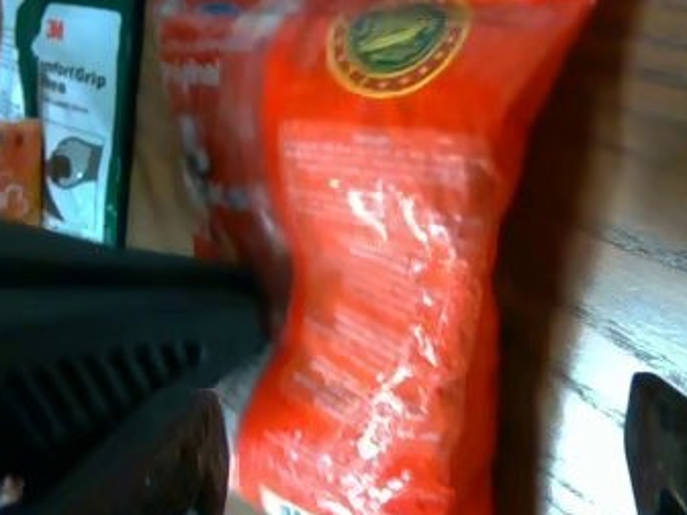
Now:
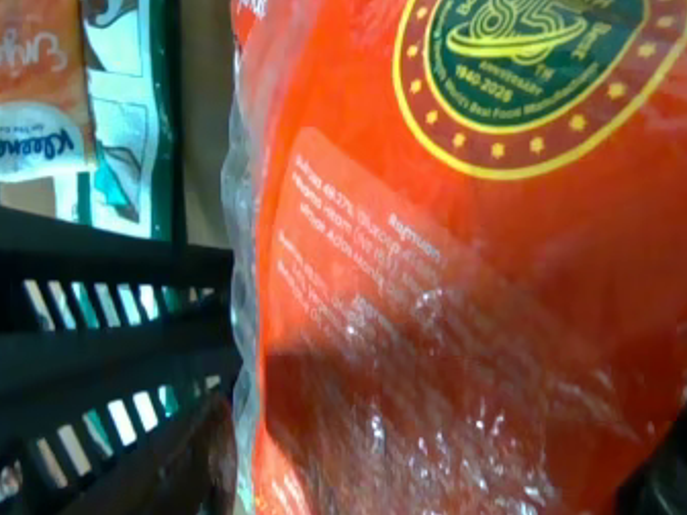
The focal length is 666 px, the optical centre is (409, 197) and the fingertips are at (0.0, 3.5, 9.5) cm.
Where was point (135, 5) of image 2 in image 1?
[95, 177]
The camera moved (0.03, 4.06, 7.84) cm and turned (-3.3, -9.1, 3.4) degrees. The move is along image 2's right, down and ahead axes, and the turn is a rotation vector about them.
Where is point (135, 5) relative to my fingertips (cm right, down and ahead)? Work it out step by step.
In image 1: (95, 177)
Lens distortion: small
Without the rotation = (95, 177) rotated by (3.3, 9.1, -3.4) degrees = (214, 155)
Shift in y = 155 - 5 = 150 px
Pixels from centre = 155 - 197 = -42 px
Depth = (focal length * move down - pixels from centre * move ahead) / shift = (666 * 4.06 - (-42) * 7.84) / 150 = (2703.96 - (-329.28)) / 150 = 3033.24 / 150 = 20.2 cm
Right of the camera = (x - centre x) * depth / focal length = (135 - 409) * 20.2 / 666 = -8.3 cm
Down from the camera = (y - centre y) * depth / focal length = (5 - 197) * 20.2 / 666 = -5.8 cm
Offset = (right, down, depth) - fingertips = (-8.3, -5.8, 20.2) - (0.0, 3.5, 9.5) = (-8.3, -9.3, 10.7) cm
Between the fingers? no
